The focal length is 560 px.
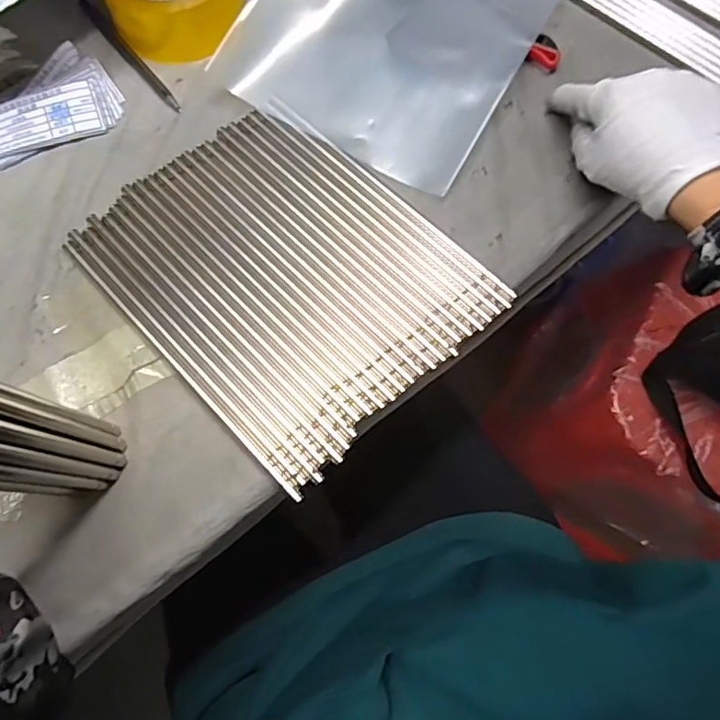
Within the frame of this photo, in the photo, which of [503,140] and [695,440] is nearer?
[503,140]

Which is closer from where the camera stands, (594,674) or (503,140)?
(594,674)

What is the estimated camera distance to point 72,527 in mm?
322

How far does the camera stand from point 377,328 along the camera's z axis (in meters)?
0.36

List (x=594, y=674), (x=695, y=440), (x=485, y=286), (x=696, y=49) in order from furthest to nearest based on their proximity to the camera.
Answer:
(x=695, y=440)
(x=696, y=49)
(x=485, y=286)
(x=594, y=674)

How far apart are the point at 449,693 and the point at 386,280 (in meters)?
0.23

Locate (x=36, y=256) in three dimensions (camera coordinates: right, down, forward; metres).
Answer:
(-0.220, -0.071, 0.364)

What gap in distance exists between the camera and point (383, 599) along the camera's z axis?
41.2 centimetres

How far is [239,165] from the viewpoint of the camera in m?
0.39

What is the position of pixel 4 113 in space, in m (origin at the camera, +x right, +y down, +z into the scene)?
(-0.262, -0.181, 0.385)

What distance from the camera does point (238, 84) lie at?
0.39 metres

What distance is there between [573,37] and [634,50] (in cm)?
4.8

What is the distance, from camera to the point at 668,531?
716 millimetres

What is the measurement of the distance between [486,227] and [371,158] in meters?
0.09

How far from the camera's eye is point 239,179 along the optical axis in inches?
15.14

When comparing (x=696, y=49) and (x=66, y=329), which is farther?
(x=696, y=49)

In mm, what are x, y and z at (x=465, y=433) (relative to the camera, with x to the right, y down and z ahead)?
(92, 63, 516)

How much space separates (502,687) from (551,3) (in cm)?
43.9

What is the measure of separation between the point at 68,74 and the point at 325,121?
0.660ft

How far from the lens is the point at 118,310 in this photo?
0.35m

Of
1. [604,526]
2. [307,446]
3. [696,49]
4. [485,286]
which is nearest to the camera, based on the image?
[307,446]

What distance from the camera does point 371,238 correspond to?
1.230ft

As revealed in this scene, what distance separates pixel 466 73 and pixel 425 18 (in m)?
0.06
